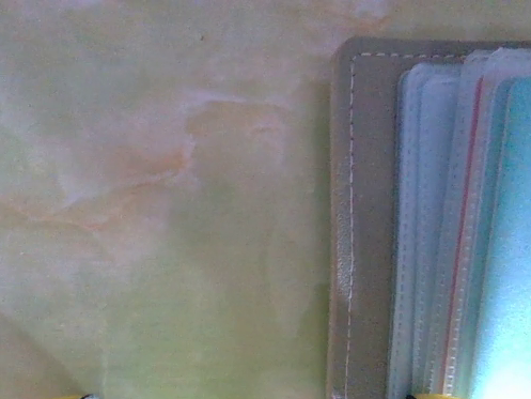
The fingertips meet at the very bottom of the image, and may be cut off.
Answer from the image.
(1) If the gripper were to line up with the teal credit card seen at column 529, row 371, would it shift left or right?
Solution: Confirmed: right.
